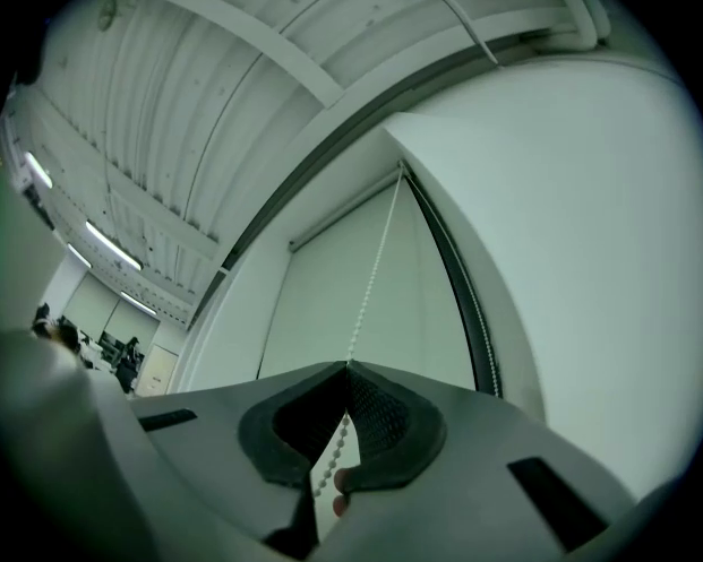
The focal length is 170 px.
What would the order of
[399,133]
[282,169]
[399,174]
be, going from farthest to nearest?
[282,169], [399,174], [399,133]

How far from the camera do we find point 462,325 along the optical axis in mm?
254

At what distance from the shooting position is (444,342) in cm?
25.8

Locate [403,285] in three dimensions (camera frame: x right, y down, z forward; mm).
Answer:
(116, 10, 372)

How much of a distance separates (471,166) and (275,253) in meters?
0.938

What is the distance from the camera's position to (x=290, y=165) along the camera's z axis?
73.7 cm

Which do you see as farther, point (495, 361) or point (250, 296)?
point (250, 296)

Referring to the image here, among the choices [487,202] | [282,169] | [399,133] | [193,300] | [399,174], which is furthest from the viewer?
[193,300]

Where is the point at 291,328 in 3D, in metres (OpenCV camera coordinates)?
(-0.219, 0.174, 0.596)

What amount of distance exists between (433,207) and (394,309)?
313 millimetres

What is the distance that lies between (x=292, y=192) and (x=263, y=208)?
12.15 inches

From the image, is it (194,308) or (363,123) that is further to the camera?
(194,308)

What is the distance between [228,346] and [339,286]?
0.493 m

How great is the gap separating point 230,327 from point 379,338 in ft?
1.936

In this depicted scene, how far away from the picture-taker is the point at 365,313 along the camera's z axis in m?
0.401

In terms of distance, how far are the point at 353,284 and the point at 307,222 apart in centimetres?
57.5

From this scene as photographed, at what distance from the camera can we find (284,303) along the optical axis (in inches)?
28.95

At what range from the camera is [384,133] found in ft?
1.731

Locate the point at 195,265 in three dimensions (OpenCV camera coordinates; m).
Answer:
(-2.079, -0.206, 1.807)

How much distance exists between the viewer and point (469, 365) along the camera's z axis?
8.47 inches

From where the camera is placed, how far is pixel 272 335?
2.213ft

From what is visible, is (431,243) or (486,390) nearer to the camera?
(486,390)

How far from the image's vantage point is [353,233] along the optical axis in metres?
0.643
